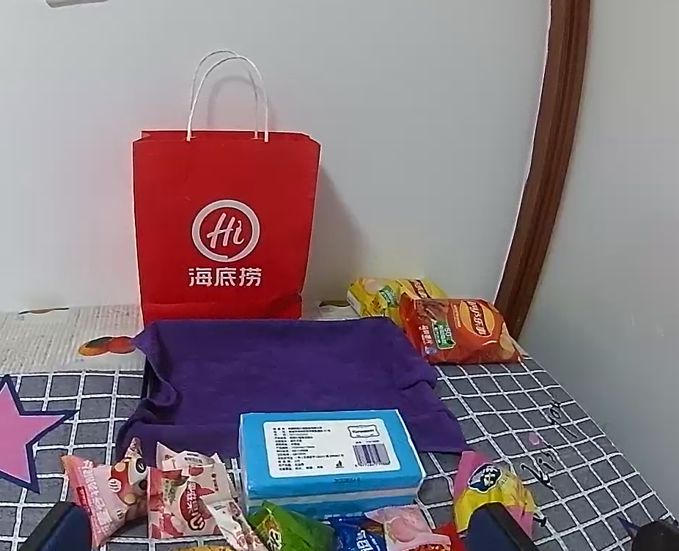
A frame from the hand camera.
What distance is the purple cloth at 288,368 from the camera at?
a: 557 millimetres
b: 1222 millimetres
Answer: a
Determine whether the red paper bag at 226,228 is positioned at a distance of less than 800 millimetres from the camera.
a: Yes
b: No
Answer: a
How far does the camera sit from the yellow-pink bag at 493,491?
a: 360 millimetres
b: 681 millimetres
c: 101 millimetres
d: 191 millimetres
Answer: a
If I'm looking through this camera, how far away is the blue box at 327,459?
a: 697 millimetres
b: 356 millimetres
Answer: b
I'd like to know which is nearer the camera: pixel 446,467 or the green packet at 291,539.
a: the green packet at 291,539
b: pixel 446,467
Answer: a
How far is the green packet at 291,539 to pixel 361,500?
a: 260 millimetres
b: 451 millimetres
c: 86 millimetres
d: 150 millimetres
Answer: c
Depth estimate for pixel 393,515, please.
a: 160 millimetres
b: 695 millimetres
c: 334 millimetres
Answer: c
